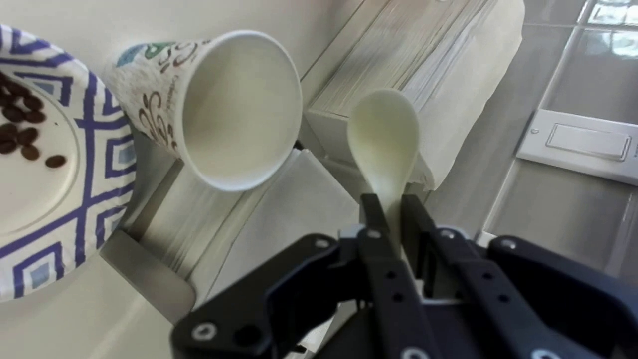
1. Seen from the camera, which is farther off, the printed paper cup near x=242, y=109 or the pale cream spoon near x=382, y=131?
printed paper cup
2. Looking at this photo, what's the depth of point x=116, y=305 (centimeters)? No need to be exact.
30
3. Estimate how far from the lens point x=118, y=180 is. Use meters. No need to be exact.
0.24
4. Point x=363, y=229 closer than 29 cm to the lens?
yes
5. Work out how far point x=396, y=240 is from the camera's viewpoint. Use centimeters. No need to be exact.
16
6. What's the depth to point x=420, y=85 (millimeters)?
334
